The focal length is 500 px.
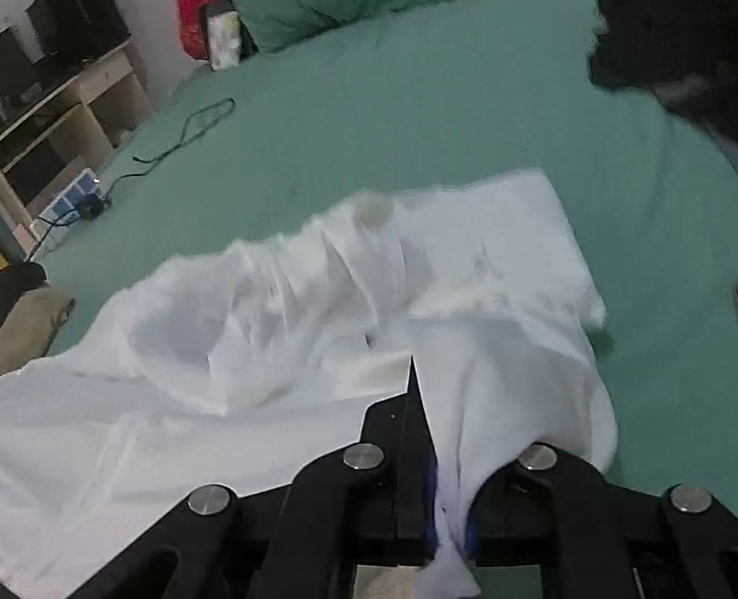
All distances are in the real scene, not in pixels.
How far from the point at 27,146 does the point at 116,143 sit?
0.50 meters

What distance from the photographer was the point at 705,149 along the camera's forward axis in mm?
331

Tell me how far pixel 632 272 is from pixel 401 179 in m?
0.27

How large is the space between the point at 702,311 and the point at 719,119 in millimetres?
212

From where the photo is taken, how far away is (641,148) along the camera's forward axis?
37.2 cm

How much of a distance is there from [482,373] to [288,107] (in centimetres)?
80.7

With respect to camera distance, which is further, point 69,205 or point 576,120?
point 69,205

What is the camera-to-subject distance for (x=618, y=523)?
6.2 centimetres

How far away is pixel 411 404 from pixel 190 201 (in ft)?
2.19

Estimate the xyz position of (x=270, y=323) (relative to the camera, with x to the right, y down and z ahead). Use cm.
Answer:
(-6.9, 1.7, 33.8)

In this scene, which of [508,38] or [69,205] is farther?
[69,205]

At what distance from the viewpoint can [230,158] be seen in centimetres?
74.2

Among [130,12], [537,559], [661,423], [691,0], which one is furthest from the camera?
[130,12]

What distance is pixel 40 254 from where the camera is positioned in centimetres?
86.6

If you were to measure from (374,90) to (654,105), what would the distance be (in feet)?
1.42

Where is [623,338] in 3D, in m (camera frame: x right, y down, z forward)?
(0.149, 0.027, 0.265)

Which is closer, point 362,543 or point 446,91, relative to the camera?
point 362,543

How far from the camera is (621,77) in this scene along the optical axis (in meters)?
0.45

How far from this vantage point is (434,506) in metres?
0.08

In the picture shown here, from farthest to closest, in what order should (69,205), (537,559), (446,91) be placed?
(69,205) → (446,91) → (537,559)

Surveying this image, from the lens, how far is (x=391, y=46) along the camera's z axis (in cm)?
85.6

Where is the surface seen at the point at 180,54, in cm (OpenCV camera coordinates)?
(-89.6, -106.0, 192.2)

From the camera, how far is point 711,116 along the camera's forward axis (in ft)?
1.11
